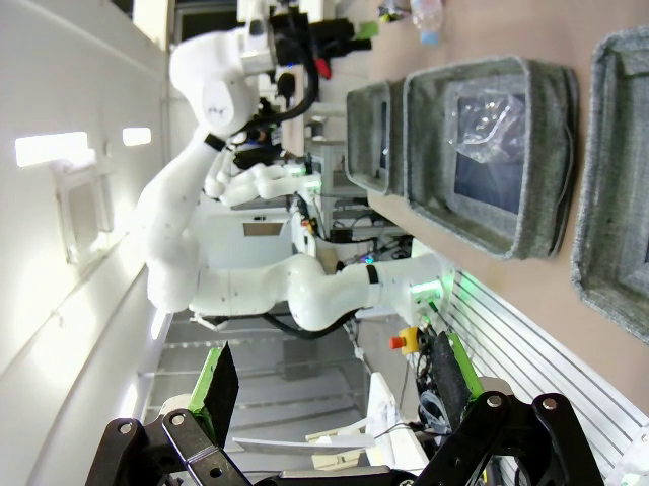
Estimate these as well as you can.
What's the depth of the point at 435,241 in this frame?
The point at 435,241 sits about 67.6 centimeters away.

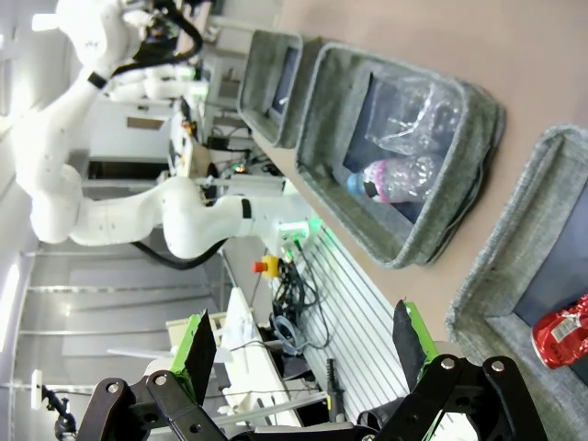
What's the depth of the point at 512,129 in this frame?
The point at 512,129 sits about 29.5 centimeters away.

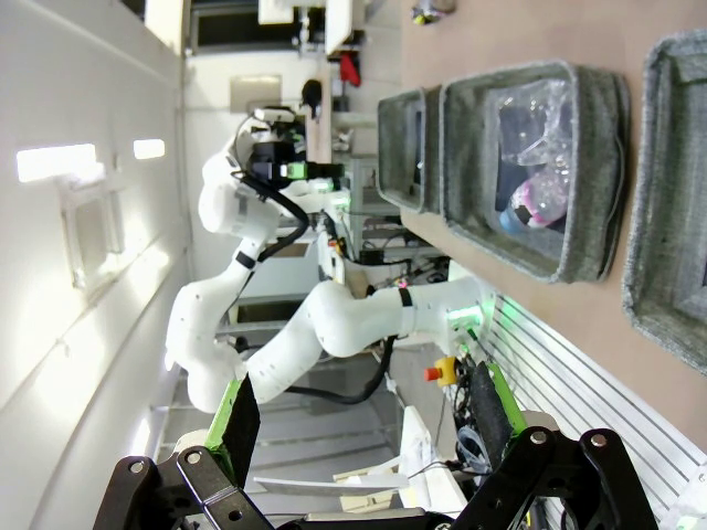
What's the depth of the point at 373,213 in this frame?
The point at 373,213 sits about 233.4 centimeters away.

